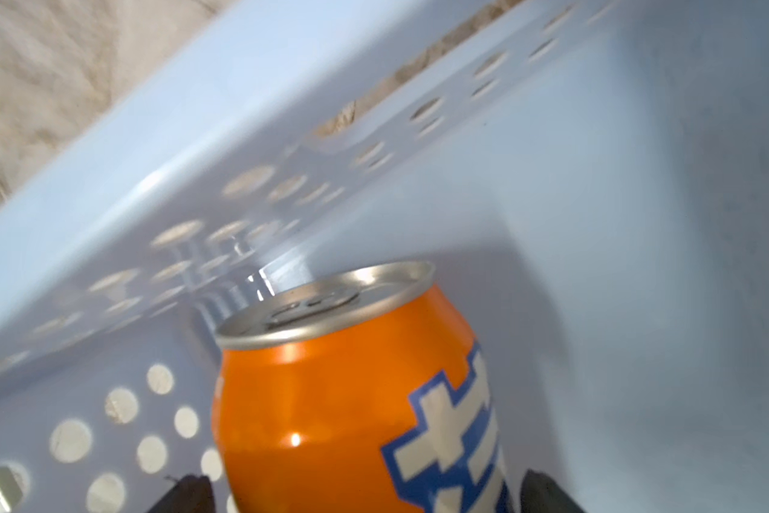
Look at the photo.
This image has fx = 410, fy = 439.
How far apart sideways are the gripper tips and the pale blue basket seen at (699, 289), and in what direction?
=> 9.2 centimetres to the right or so.
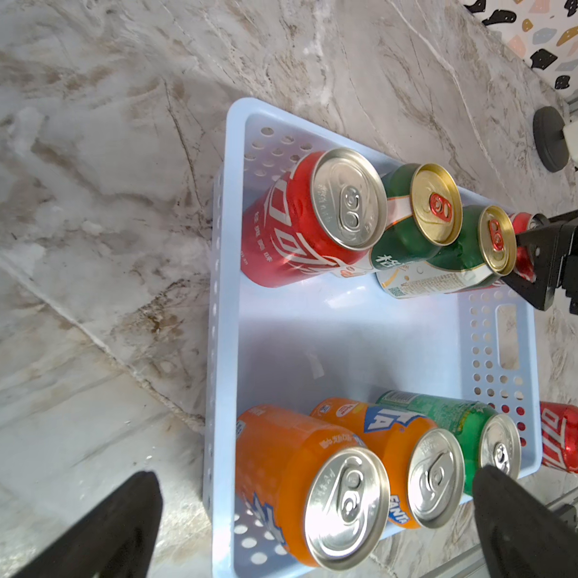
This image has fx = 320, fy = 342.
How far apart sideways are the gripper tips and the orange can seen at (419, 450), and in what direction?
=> 6.1 centimetres to the right or so.
